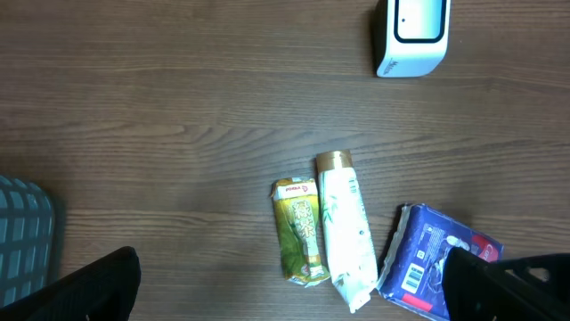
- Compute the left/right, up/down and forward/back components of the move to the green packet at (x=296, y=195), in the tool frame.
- Right 13 millimeters; down 130 millimeters; forward 243 millimeters
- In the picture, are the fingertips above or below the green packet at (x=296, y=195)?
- Below
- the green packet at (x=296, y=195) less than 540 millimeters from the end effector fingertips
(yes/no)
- Yes
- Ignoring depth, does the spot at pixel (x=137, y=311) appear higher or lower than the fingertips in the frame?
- Lower
